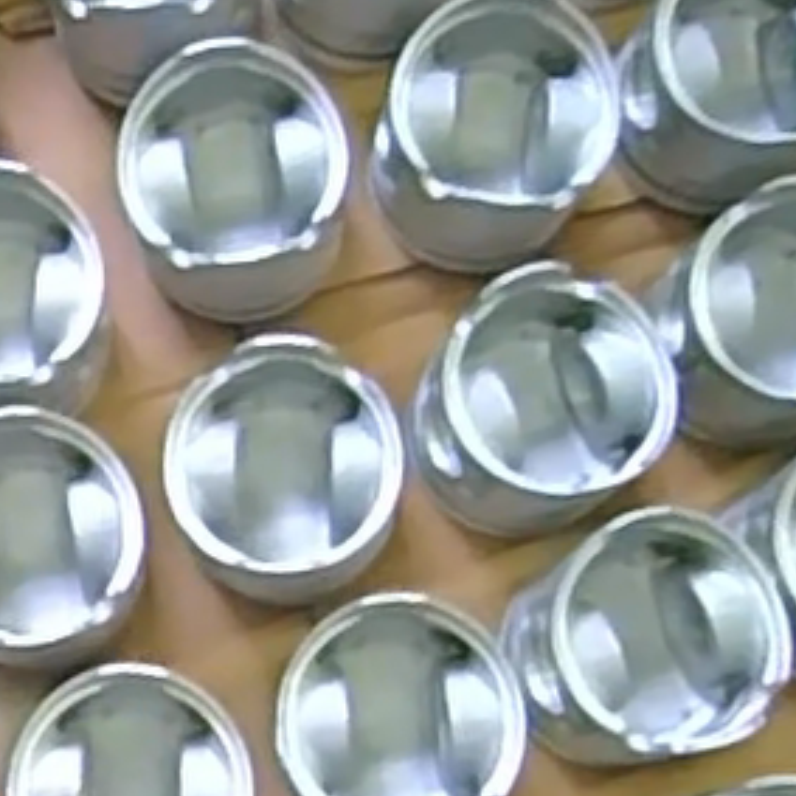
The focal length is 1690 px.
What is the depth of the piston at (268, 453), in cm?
69.9
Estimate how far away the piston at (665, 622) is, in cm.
69.0
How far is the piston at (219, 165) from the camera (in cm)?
71.5
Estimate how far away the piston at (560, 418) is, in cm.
69.7
